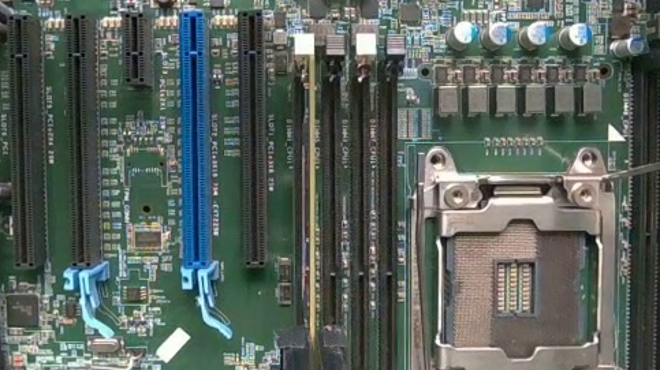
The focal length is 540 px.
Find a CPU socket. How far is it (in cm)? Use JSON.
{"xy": [515, 309], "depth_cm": 19.8}
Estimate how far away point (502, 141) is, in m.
0.198
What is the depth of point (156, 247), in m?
0.199
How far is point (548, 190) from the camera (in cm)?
19.6
